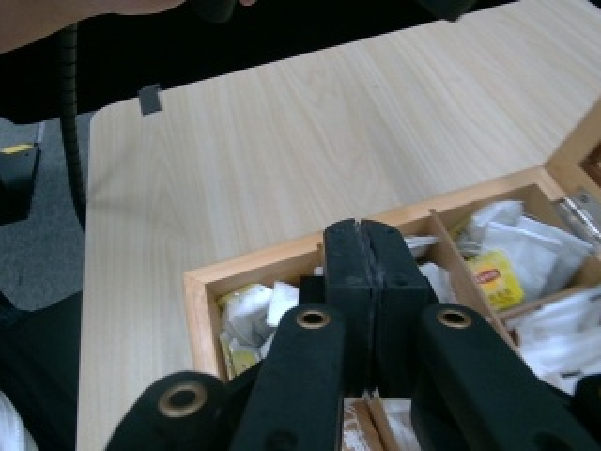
Q: Could you figure out which of the spot at pixel column 406, row 175 and the spot at pixel column 104, row 414 is farther away? Answer in a sentence.
A: Of the spot at pixel column 406, row 175 and the spot at pixel column 104, row 414, the one farther from the camera is the spot at pixel column 406, row 175.
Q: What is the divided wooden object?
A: It is an open box with compartments.
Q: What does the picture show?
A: A black robot gripper is held over an open wooden box of tea bags on a light wood-grain table.
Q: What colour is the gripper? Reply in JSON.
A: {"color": "black"}
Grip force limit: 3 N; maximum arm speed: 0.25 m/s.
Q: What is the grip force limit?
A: The grip force limit is 3 N.
